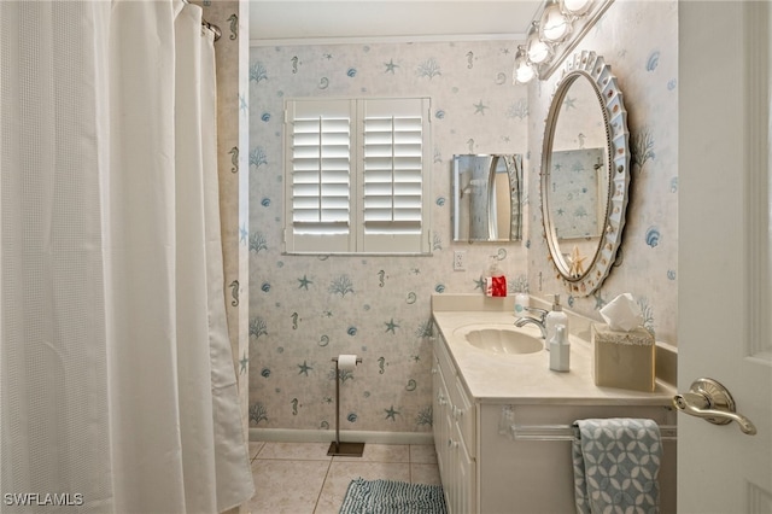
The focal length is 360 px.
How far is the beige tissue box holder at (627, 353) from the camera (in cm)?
99.0
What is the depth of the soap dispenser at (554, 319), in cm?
126.8
